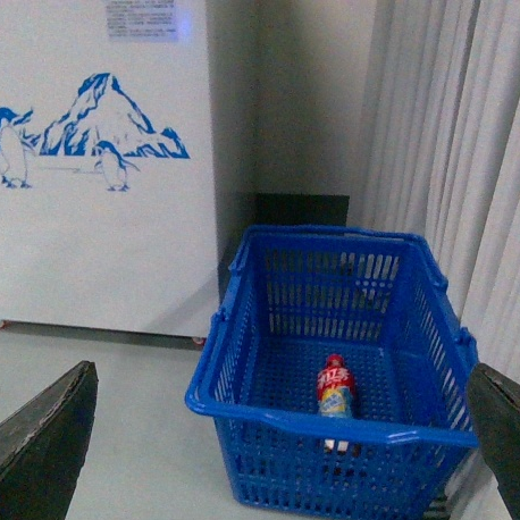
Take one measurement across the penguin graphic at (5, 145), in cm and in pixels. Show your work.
Real size ≈ 11.0 cm
Edges: (2, 177), (9, 109)
Size in the image = sqrt((9 - 2)^2 + (177 - 109)^2) = 68 px
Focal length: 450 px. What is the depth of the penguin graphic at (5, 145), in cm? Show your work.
Distance from the camera = focal length * real size / size in the image = 450 * 11.0 / 68 = 72.8 cm
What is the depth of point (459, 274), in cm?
63.5
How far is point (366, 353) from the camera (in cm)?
84.9
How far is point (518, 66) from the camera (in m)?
0.457
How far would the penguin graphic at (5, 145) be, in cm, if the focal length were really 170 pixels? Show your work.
Distance from the camera = focal length * real size / size in the image = 170 * 11.0 / 68 = 27.5 cm
